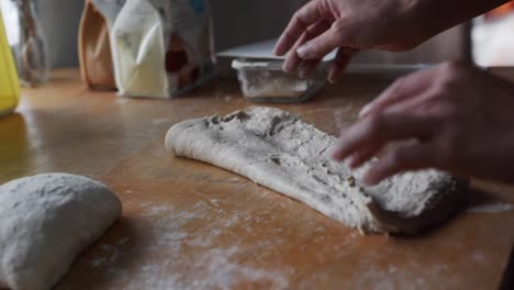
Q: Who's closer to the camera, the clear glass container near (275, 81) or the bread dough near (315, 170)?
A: the bread dough
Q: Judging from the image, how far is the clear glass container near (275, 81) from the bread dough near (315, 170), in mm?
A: 301 mm
